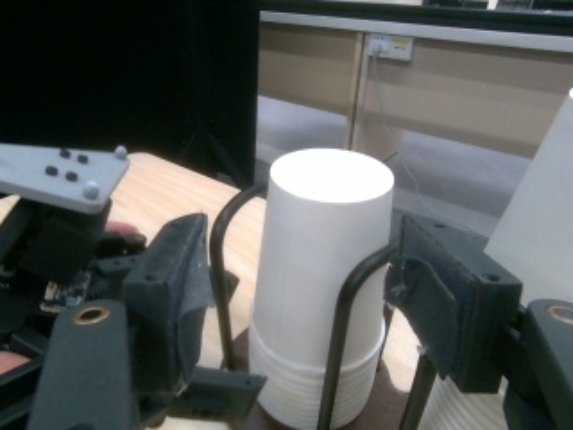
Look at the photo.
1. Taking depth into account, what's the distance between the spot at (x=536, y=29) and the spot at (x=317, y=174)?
37.0 inches
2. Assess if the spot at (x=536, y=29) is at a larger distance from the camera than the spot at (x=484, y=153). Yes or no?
no
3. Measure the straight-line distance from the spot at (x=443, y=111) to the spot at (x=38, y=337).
62.4 inches
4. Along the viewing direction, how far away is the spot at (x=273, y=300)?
7.5 inches
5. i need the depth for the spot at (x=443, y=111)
59.2 inches
